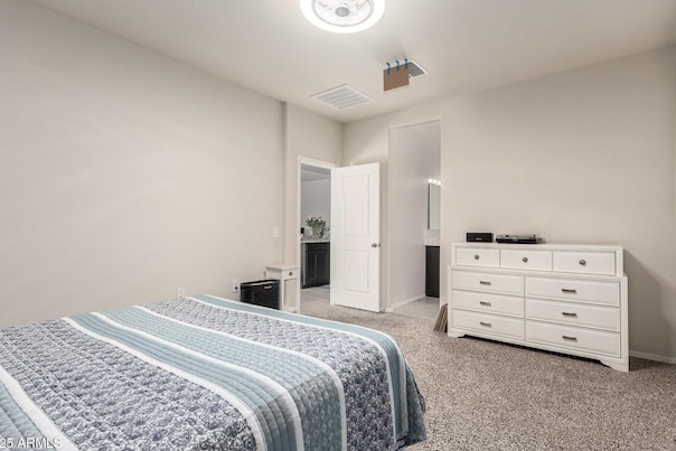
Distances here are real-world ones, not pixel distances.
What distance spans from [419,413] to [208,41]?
308 cm

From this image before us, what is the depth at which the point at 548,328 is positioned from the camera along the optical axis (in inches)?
118

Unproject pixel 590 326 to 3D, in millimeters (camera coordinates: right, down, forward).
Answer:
(2041, 814, 2810)

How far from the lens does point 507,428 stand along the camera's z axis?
1912mm

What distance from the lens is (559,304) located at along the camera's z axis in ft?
9.71

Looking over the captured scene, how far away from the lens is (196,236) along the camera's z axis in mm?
3430

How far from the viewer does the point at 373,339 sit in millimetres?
1413

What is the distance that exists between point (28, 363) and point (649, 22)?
13.6 feet

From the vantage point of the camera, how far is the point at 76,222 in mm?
2637

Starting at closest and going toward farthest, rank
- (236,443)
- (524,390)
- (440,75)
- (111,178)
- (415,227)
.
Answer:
(236,443)
(524,390)
(111,178)
(440,75)
(415,227)

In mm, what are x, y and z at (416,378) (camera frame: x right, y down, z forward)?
(581, 1126, 2562)

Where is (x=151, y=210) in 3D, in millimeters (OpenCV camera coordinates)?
(-1637, -128, 3086)

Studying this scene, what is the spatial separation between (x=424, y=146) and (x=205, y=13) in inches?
146

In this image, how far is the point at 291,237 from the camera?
4356 mm

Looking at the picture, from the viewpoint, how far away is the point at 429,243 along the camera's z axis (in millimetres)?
5545

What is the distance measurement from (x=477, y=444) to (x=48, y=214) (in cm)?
310

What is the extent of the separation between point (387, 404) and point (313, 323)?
476 mm

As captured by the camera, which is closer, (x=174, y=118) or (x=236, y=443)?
(x=236, y=443)

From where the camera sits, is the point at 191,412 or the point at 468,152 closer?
the point at 191,412

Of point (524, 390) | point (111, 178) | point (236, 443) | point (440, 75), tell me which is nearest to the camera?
point (236, 443)

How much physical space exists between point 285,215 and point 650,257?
3.61 metres

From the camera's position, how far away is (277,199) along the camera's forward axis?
427 centimetres

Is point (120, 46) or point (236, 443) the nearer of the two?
point (236, 443)
